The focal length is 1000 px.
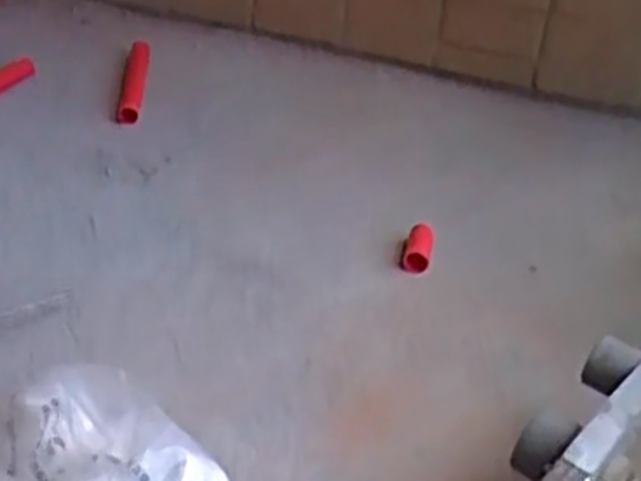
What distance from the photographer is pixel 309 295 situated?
2.557 ft

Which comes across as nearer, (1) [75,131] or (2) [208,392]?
(2) [208,392]

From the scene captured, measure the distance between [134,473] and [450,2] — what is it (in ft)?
2.013

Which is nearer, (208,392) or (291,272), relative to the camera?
(208,392)

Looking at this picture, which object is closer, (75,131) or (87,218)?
(87,218)

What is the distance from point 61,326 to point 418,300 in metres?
0.269

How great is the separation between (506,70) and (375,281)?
32.2 cm

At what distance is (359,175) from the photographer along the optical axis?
37.27 inches

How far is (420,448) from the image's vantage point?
662 millimetres

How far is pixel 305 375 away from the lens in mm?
707

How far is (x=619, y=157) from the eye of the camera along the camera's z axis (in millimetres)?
972

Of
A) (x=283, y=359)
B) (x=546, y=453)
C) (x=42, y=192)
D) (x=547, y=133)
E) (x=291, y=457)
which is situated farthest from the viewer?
(x=547, y=133)

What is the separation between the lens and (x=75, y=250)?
0.759 m

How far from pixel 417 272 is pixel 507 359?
0.384 feet

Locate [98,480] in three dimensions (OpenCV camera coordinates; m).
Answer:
(-0.121, 0.131, 0.538)

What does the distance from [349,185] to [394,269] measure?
0.148 m

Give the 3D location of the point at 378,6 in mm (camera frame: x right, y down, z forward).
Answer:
(57, -232, 1000)

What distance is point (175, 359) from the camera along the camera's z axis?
70.7cm

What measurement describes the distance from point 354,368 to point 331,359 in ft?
0.057

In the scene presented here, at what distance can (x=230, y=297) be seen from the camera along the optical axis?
29.73 inches

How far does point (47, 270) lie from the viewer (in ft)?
2.458

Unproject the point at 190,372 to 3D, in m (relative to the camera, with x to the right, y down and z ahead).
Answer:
(-0.091, 0.092, 0.696)

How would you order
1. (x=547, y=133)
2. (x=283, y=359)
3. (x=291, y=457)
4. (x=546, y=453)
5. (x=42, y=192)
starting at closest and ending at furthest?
(x=546, y=453) → (x=291, y=457) → (x=283, y=359) → (x=42, y=192) → (x=547, y=133)
